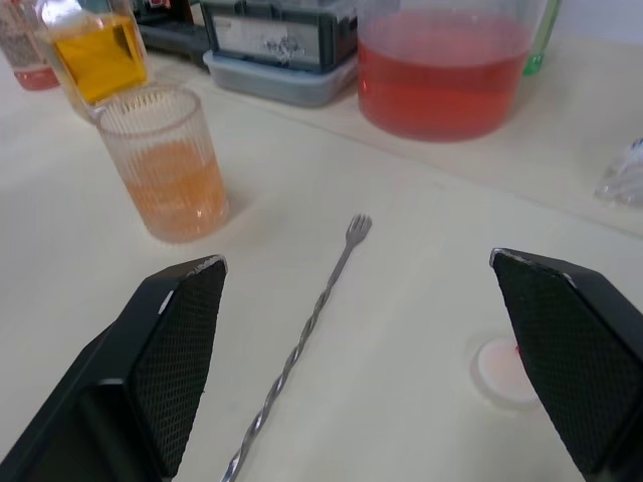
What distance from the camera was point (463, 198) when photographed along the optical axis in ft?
1.048

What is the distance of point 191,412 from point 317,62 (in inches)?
15.88

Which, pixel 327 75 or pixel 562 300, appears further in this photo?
pixel 327 75

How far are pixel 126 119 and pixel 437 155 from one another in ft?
0.857

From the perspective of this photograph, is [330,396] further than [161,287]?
Yes

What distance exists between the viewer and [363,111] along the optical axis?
15.93 inches

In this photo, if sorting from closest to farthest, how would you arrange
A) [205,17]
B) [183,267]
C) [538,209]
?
[183,267] → [538,209] → [205,17]

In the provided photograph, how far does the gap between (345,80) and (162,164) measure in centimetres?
26.0

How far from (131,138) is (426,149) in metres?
0.256

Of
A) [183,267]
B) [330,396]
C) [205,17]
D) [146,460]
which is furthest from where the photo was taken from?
[205,17]

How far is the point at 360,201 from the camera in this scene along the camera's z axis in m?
0.323

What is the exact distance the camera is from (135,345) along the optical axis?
6.1 centimetres

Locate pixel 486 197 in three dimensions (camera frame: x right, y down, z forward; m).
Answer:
(0.135, -0.033, 0.319)

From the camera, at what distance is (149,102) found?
280 millimetres

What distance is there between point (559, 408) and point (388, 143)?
1.094 ft

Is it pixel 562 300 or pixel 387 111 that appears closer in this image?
pixel 562 300

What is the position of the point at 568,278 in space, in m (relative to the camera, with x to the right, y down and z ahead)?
(0.047, 0.008, 0.074)

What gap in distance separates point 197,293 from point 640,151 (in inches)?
13.22

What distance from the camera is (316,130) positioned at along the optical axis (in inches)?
16.01

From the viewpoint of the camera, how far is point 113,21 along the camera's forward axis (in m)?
0.403

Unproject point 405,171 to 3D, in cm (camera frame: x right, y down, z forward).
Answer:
(7.5, -6.0, 35.1)

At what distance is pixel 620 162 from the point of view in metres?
0.294

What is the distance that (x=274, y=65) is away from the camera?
440 millimetres
